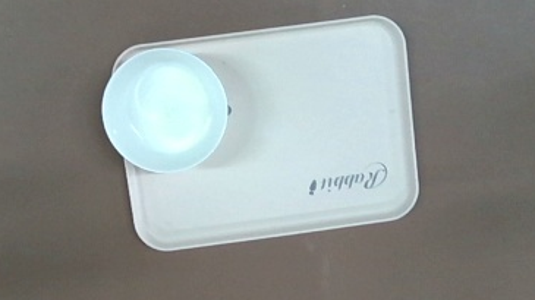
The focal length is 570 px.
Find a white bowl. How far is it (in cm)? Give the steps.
Position in the image: (163, 107)
Endpoints: (101, 110), (227, 110)
Apparent size = 227 - 101 = 126 px
Actual size ~ 12.0 cm
Depth = focal length * actual size / apparent size = 570 * 12.0 / 126 = 54.3 cm
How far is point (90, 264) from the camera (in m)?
0.609
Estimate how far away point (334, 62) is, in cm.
59.5
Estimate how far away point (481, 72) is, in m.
0.604
